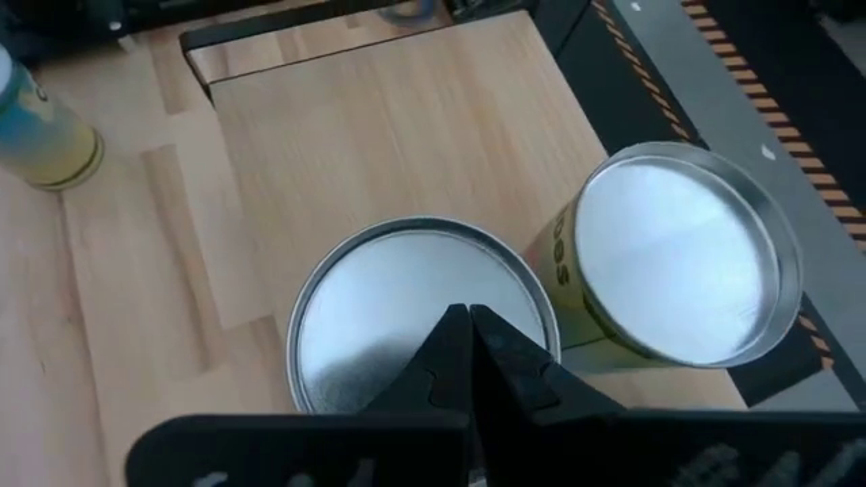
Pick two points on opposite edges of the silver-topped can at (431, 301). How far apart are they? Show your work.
True size ≈ 6.7 cm
Endpoints: (289, 337), (535, 275)
Size in pixels = √((535 − 289)² + (337 − 275)²) = 254 px
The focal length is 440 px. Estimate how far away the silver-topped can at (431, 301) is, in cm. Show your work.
Depth = focal length × true size / size in pixels = 440 × 6.7 / 254 = 11.6 cm
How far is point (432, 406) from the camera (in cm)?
6.1
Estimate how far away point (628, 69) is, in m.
1.56
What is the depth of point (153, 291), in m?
0.34
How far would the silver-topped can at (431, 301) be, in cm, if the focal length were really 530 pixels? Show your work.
Depth = focal length × true size / size in pixels = 530 × 6.7 / 254 = 14.0 cm
